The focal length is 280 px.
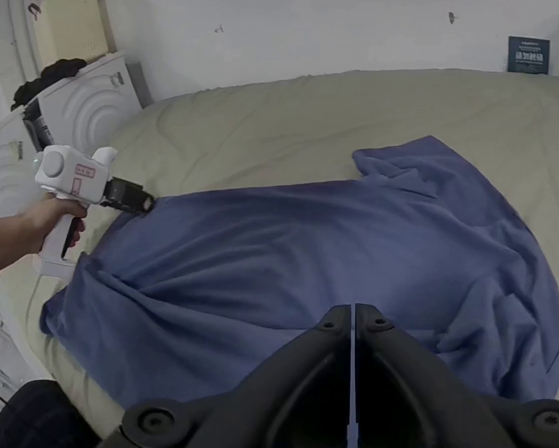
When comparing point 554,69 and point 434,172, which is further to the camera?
point 554,69

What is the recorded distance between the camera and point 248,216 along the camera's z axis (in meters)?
0.36

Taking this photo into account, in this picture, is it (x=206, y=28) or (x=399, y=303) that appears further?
(x=206, y=28)

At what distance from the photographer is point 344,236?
293mm

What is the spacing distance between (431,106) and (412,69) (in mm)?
503

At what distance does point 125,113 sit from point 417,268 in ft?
5.23

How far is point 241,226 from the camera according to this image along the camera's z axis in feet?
1.15

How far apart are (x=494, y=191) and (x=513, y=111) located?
12.34 inches

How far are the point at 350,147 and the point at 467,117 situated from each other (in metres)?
0.25

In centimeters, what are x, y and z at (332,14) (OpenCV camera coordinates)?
(15.7, -77.8, 84.1)

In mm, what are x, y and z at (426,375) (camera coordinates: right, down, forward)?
(35, 40, 59)

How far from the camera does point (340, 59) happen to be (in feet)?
3.13

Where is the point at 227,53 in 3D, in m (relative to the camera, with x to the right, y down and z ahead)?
(-0.280, -0.758, 1.137)

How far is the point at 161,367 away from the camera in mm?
244

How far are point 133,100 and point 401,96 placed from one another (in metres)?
1.41

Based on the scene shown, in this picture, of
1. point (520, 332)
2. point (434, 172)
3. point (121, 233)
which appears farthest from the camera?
point (121, 233)

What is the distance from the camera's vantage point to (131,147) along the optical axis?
81.0 centimetres

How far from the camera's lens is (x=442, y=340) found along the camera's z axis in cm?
18.7

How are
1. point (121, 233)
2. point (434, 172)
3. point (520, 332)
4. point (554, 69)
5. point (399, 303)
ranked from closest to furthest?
1. point (520, 332)
2. point (399, 303)
3. point (434, 172)
4. point (121, 233)
5. point (554, 69)

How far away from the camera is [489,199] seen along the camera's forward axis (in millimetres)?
261

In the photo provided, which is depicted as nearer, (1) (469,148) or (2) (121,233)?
(1) (469,148)

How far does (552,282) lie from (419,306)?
0.442ft

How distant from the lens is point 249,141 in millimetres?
581
